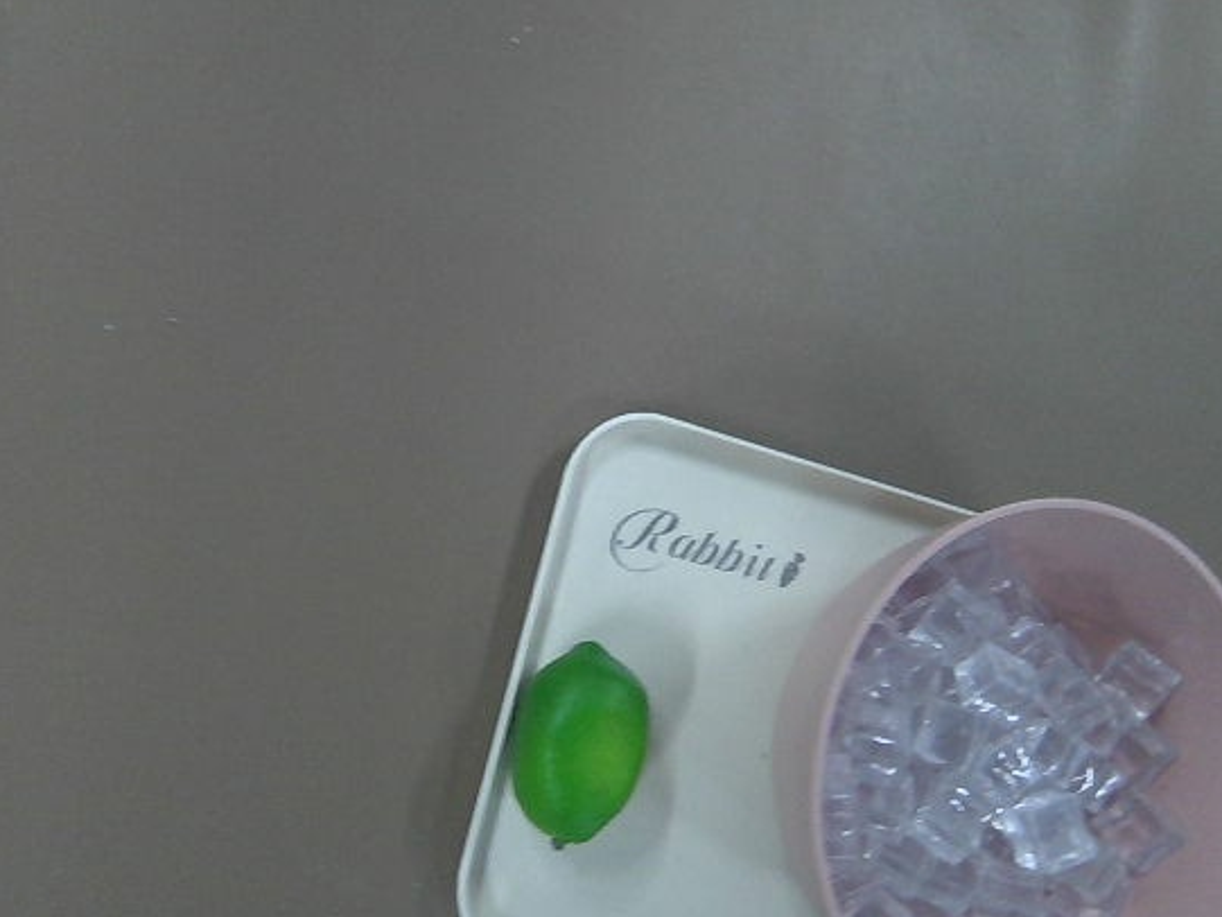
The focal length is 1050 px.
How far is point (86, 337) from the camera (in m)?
0.378
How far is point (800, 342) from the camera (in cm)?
46.0
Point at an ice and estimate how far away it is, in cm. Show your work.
Location: (1044, 825)
Edge pixels: (1031, 796), (1060, 870)
Size in the image = sqrt((1060 - 1031)^2 + (870 - 796)^2) = 79 px
True size: about 2.9 cm
Distance = focal length * true size / size in the image = 1050 * 2.9 / 79 = 38.5 cm
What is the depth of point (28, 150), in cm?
37.6
